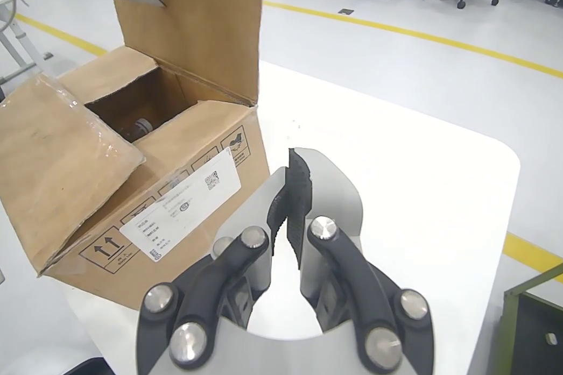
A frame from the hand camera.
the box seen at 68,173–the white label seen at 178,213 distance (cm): 10.6
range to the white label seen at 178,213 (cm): 26.6
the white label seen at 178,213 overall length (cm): 12.5
